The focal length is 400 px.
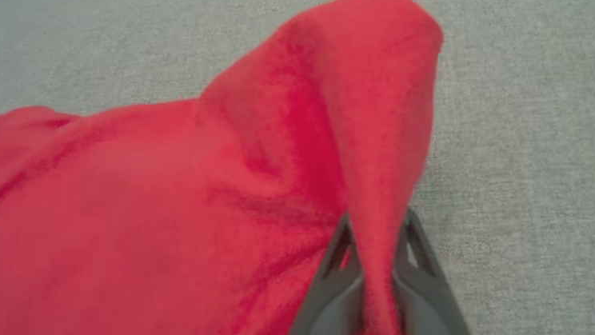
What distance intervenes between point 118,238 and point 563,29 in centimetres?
22.1

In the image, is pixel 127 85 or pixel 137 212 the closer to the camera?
pixel 137 212

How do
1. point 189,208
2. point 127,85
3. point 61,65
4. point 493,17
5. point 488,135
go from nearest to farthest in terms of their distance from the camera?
point 189,208, point 488,135, point 493,17, point 127,85, point 61,65

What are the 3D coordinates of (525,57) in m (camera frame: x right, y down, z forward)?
(0.110, -0.054, 0.180)

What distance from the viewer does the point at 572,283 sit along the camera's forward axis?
0.394 ft

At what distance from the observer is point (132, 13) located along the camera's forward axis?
0.29m

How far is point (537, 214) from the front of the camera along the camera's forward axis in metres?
0.14

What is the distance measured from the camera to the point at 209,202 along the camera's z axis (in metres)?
0.14

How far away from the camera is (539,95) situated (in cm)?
16.5

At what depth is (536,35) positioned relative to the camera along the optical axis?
18.7 cm

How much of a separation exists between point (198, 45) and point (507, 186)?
7.31 inches

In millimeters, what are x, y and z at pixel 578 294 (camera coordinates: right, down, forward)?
(94, 43, 118)

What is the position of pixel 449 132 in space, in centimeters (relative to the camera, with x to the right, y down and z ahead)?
(6.6, -1.5, 16.5)

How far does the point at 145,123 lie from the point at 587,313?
182mm

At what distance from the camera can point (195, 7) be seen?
273mm

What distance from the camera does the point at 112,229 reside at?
0.15m

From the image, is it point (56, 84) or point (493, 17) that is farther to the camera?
point (56, 84)

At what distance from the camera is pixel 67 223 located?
156mm

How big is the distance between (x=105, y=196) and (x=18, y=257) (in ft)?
0.12

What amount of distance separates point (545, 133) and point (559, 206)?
1.39 inches

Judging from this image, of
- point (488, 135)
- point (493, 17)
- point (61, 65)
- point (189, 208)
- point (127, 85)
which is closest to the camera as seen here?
point (189, 208)

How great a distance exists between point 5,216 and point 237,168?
9.5 cm

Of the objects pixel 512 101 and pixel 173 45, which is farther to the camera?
pixel 173 45
